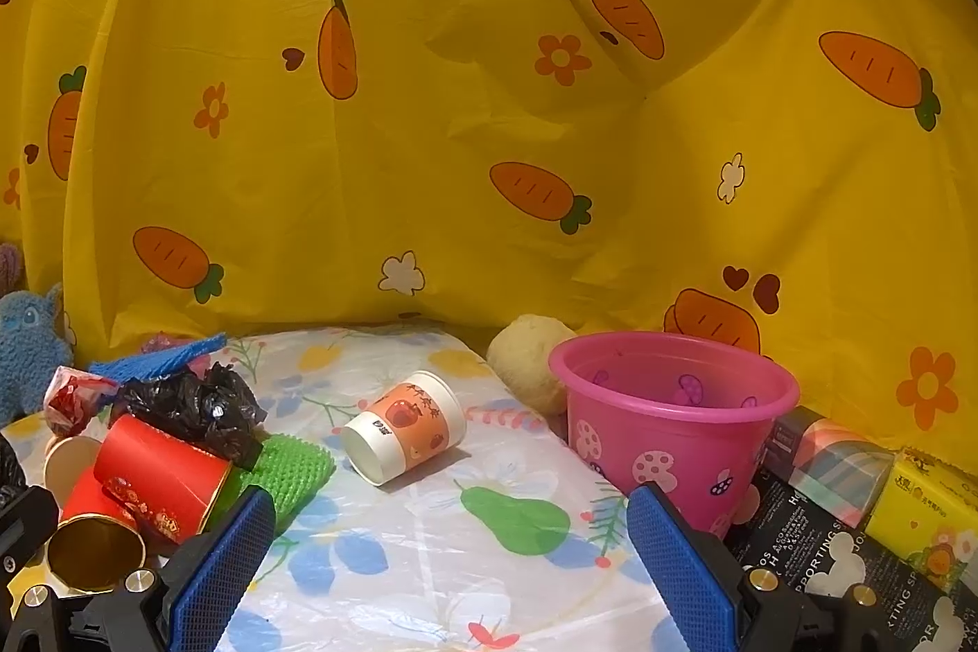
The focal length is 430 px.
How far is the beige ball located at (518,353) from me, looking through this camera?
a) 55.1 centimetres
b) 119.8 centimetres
a)
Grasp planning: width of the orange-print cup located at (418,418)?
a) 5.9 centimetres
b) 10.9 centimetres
a)
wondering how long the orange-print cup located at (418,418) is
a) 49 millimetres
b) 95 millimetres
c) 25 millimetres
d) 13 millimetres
b)
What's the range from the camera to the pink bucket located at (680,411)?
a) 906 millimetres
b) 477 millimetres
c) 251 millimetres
c)
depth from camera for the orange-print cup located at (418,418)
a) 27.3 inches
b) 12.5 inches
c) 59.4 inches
b)
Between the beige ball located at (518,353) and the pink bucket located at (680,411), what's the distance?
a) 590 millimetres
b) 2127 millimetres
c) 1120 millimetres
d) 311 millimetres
d)
